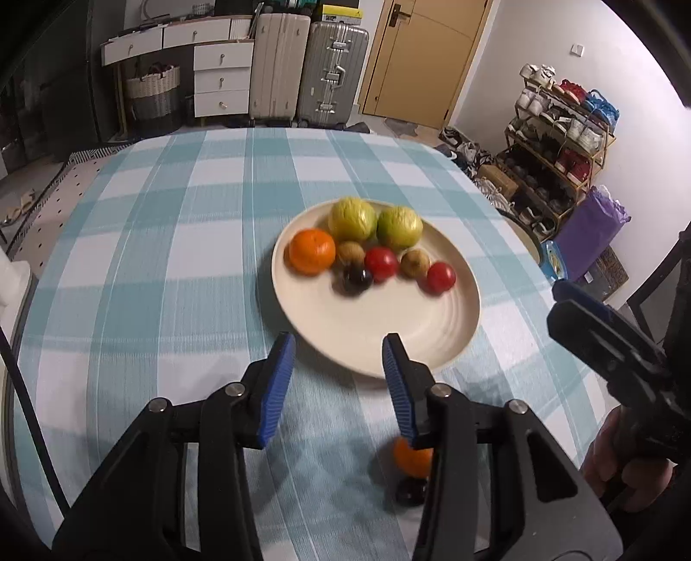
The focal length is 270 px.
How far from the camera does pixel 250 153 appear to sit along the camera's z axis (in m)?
0.37

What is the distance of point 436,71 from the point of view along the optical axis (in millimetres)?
1725

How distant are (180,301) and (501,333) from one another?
317 millimetres

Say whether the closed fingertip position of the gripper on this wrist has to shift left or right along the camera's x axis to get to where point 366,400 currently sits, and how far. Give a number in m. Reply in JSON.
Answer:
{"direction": "right", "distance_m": 0.021}

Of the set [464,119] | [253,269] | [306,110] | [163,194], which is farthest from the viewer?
[464,119]

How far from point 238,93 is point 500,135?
1984mm

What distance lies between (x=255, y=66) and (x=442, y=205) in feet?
4.70

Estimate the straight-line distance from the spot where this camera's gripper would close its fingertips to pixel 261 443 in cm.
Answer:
7.4

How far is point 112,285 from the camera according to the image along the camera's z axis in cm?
18.7

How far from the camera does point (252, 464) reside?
13.4 cm

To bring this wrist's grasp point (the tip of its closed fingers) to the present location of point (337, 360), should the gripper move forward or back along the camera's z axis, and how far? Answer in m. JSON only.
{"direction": "forward", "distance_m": 0.038}

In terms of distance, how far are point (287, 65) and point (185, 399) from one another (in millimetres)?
1618

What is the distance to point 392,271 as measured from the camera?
9.34 inches

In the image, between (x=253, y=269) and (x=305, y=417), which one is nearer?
(x=305, y=417)

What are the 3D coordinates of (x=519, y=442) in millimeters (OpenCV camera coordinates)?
(49, 47, 48)

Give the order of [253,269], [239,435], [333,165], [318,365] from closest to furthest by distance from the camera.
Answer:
[239,435]
[318,365]
[253,269]
[333,165]

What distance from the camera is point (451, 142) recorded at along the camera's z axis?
1.90 m

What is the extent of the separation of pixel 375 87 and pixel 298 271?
7.245 ft

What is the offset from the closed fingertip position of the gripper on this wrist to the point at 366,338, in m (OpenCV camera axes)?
(0.023, 0.021, 0.080)

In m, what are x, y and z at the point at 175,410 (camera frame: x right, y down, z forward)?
(-0.053, 0.045, 0.065)

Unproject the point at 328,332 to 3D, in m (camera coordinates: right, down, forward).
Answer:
(-0.009, 0.049, 0.206)

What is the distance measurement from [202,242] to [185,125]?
164.9 centimetres

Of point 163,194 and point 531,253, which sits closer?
point 163,194

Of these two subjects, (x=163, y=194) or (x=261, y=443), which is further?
(x=163, y=194)

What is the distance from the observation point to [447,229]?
338mm

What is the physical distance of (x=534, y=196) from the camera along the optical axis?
1.26 m

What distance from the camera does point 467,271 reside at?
0.25 meters
